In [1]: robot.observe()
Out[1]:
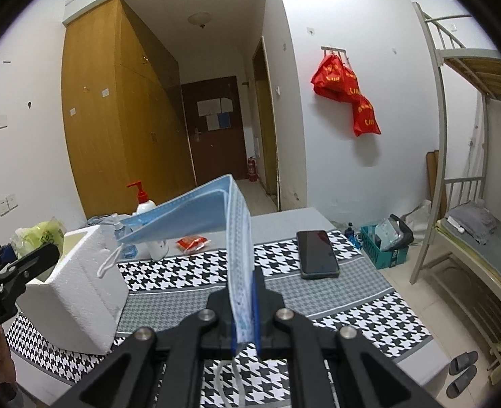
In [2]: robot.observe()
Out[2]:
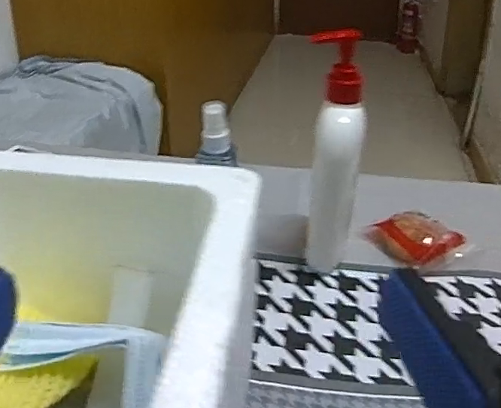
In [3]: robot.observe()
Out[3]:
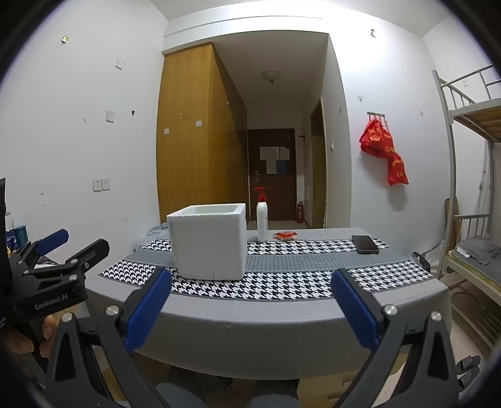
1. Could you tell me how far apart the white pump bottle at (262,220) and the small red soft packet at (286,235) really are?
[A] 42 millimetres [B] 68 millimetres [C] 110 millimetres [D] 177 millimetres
[C]
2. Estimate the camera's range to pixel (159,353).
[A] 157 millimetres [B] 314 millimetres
[B]
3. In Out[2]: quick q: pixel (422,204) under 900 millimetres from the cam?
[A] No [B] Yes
[B]
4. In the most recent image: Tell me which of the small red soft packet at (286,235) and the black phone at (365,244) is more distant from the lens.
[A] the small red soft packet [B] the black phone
[A]
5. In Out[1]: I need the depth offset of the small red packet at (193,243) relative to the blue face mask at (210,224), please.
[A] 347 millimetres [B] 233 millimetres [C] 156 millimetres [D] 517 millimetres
[A]
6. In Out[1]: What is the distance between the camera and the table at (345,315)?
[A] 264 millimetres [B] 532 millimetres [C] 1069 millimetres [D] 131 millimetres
[A]
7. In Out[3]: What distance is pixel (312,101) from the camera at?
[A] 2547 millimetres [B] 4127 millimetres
[A]
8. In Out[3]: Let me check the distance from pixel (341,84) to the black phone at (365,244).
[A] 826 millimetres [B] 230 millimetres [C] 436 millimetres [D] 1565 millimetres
[D]
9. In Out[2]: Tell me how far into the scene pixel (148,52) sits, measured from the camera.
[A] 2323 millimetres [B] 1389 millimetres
[B]
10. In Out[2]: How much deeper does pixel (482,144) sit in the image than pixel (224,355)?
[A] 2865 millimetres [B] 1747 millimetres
[B]
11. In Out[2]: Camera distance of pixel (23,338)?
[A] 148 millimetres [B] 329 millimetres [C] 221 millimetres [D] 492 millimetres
[C]
